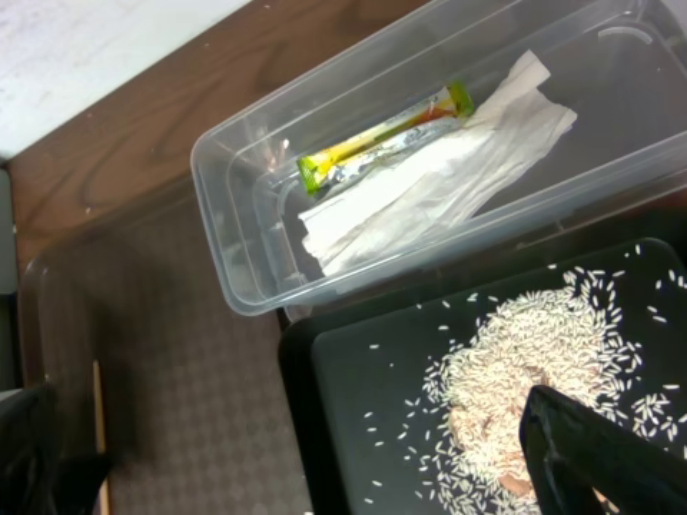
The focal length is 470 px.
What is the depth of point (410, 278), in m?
0.34
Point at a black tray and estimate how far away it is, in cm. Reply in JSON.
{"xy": [329, 359], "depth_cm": 36.2}
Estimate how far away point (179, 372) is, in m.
0.41
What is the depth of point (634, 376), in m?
0.28
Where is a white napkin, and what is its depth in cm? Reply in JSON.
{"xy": [420, 195], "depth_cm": 34.0}
